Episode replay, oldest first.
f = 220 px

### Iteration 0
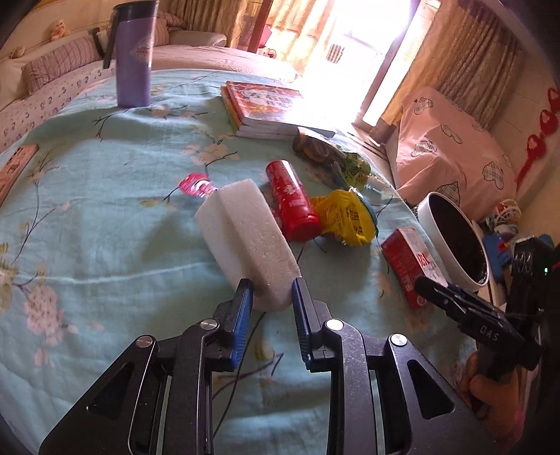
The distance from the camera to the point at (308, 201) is 194 millimeters.

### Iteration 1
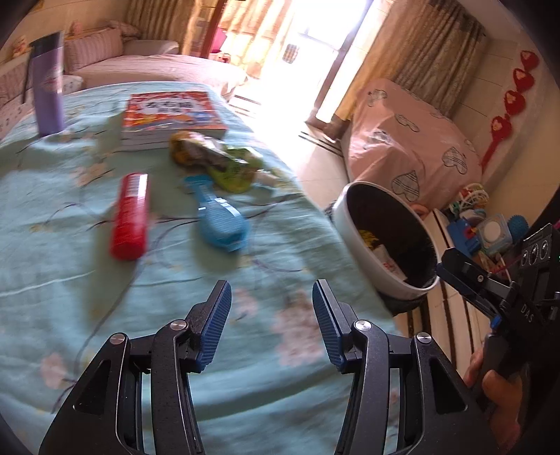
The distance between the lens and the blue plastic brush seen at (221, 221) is 199 millimeters.
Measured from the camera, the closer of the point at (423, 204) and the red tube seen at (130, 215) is the red tube seen at (130, 215).
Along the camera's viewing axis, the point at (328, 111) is 1919 millimeters out.

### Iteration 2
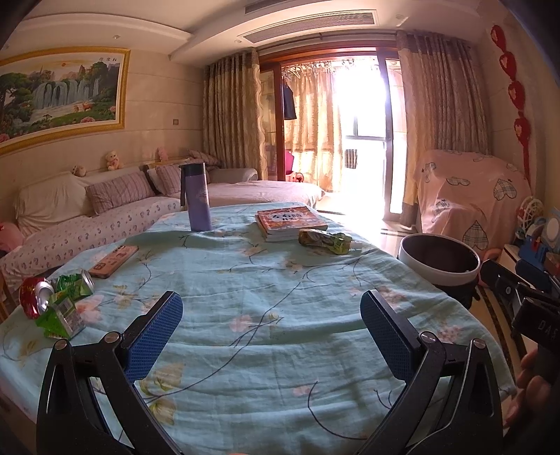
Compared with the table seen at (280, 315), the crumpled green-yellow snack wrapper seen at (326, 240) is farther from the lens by 193 millimeters.
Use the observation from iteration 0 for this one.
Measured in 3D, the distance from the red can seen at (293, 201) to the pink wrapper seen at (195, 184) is 87 millimeters.
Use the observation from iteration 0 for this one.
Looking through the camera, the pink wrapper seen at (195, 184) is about 177 millimeters away.
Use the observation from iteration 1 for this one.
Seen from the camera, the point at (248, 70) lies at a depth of 2756 millimeters.
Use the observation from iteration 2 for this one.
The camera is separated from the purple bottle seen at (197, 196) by 547 millimeters.
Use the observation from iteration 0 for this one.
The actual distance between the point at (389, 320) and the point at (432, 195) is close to 278 millimeters.
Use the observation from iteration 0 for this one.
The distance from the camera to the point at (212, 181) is 214 millimeters.
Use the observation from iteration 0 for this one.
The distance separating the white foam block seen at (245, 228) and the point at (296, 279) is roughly 42 millimeters.
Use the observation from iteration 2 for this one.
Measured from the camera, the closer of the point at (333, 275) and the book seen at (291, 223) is the point at (333, 275).
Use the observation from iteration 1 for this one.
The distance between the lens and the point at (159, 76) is 863 millimeters.
